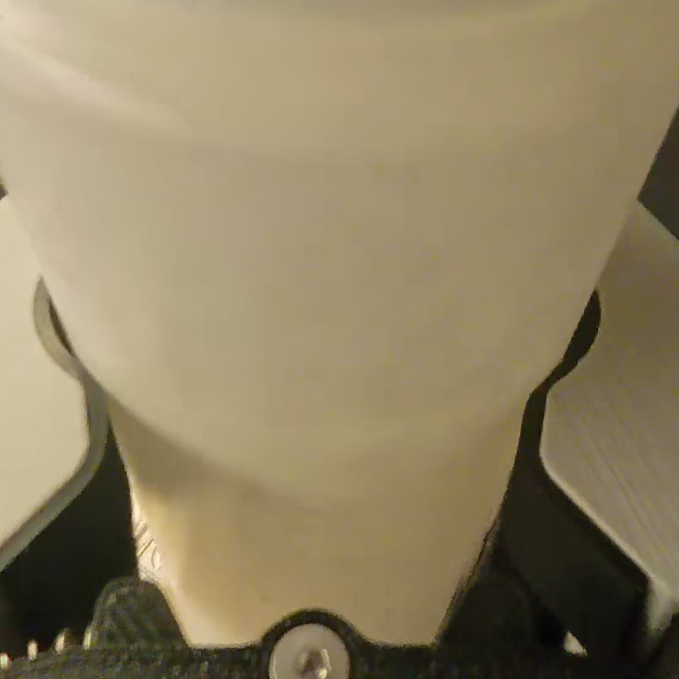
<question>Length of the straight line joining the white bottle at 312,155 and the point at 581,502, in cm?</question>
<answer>approximately 4.6 cm</answer>
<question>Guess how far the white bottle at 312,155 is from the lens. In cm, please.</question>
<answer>approximately 4.5 cm</answer>
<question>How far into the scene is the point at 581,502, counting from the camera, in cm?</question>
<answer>approximately 7.2 cm</answer>
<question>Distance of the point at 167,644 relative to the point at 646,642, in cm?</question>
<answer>approximately 4.3 cm</answer>
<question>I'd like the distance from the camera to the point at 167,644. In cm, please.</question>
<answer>approximately 6.0 cm</answer>
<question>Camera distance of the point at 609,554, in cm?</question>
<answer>approximately 7.0 cm</answer>
